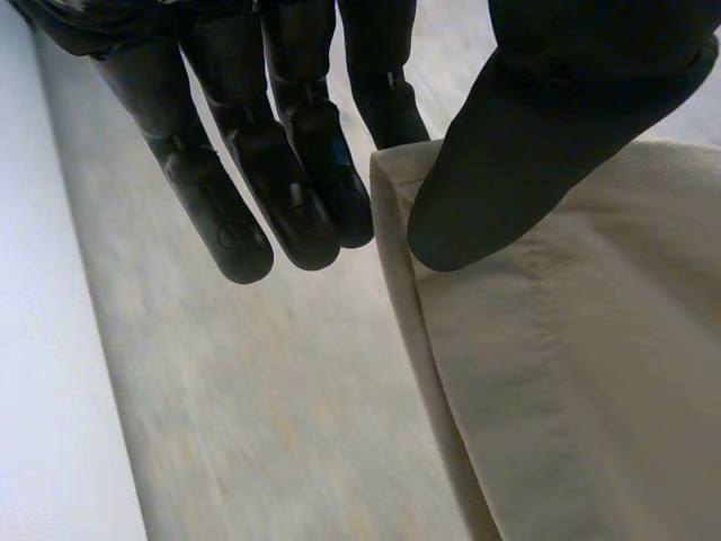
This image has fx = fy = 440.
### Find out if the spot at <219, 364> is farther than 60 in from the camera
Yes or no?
No.

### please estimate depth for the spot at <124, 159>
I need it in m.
Approximately 0.811 m.

